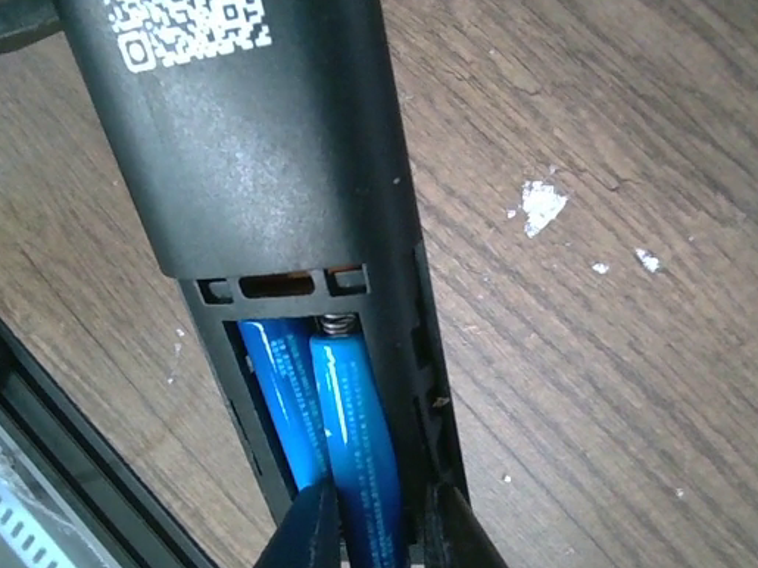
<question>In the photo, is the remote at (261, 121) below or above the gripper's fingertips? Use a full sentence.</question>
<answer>In the photo, the remote at (261, 121) is above the gripper's fingertips.</answer>
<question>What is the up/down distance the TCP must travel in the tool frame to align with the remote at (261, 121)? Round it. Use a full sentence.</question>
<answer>The gripper-frame vertical offset from the gripper line to the remote at (261, 121) comes out to 6 centimetres up.</answer>
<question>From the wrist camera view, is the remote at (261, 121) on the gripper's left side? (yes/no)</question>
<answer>Yes</answer>
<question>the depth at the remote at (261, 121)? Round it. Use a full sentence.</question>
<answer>In camera coordinates, the remote at (261, 121) has a depth of 6 centimetres.</answer>
